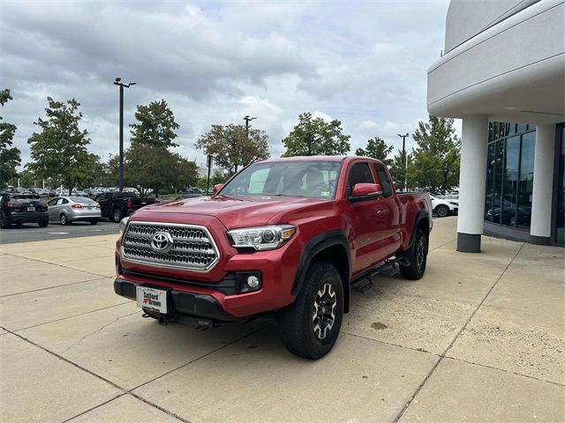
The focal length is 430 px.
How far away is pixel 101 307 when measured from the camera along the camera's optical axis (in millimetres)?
5352

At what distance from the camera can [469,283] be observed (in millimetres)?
6887

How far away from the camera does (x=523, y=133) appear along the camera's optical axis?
1330 centimetres

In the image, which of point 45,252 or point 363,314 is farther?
point 45,252

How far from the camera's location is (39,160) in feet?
94.5

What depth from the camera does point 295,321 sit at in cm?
350

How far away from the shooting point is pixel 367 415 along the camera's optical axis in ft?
9.52

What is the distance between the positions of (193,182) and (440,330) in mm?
47221

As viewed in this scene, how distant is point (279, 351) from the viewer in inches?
156

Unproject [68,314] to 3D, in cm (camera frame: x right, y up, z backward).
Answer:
(-253, -121, -509)

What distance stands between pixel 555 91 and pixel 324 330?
646cm

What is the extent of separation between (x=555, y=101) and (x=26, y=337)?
9474mm

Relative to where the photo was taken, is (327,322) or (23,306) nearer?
(327,322)

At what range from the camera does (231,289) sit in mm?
3232

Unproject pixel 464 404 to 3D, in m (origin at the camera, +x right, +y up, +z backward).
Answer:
(1.29, -1.38, -3.06)

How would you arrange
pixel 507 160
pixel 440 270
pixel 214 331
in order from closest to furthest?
pixel 214 331 < pixel 440 270 < pixel 507 160

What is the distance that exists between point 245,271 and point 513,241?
11.8 metres

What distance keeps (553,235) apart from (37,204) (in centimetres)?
1874

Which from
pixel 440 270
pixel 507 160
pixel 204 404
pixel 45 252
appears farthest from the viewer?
pixel 507 160

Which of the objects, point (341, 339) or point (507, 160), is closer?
point (341, 339)

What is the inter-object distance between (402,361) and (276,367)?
43.3 inches

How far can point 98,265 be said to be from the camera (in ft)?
26.5

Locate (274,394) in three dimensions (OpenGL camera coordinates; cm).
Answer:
(-6, -135, -317)
